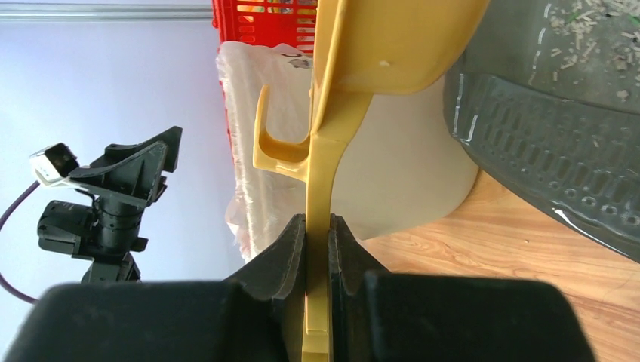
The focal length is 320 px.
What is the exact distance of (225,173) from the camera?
91.6 centimetres

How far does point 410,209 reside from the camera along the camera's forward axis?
1.093ft

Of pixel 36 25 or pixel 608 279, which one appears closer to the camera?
pixel 608 279

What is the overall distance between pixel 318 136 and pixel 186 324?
0.07 m

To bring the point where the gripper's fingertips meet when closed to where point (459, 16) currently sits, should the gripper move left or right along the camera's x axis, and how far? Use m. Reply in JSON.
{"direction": "right", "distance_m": 0.038}

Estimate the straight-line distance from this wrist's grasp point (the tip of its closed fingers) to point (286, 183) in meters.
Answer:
0.12

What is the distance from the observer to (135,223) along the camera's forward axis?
1.576ft

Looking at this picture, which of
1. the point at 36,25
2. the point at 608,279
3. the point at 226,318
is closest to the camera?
the point at 226,318

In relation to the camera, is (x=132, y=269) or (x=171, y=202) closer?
(x=132, y=269)

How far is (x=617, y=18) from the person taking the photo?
0.678ft

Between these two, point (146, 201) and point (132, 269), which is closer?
point (146, 201)

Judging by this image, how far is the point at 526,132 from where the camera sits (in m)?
0.21

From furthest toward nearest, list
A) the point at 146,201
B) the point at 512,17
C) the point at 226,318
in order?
the point at 146,201, the point at 512,17, the point at 226,318

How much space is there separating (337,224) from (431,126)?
0.23m

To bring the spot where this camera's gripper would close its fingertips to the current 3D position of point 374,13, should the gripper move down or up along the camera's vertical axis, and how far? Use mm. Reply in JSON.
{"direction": "up", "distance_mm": 56}

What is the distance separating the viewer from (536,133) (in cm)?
20.3

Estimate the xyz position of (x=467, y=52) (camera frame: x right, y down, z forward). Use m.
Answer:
(0.130, -0.109, 0.277)

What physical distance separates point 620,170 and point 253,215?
0.23 m

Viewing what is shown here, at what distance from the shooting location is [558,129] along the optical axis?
19.0 centimetres

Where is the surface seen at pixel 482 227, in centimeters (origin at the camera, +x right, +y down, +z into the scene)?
(18.3, 5.3, 35.5)

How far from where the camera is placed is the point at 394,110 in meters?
0.29

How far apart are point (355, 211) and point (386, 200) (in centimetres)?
3.5

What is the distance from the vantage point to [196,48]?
91.5cm

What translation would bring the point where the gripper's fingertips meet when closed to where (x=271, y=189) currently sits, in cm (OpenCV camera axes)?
(-3.0, -1.0, 10.9)

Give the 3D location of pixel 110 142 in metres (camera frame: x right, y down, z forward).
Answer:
(-0.545, -0.098, 0.849)

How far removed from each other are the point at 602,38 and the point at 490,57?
0.08 metres

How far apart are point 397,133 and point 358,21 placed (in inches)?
9.18
